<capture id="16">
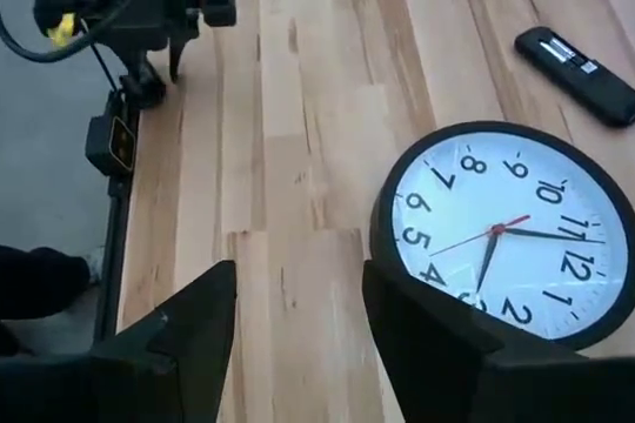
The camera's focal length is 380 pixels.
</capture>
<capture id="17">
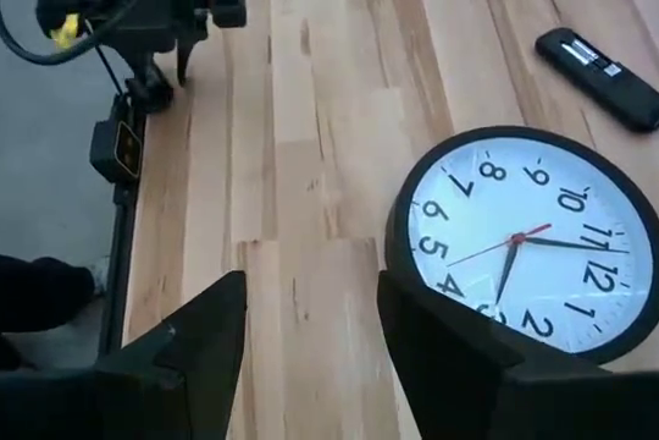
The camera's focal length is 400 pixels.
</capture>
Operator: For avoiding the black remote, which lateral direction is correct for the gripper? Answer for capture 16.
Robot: left
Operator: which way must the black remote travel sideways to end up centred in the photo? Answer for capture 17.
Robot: left
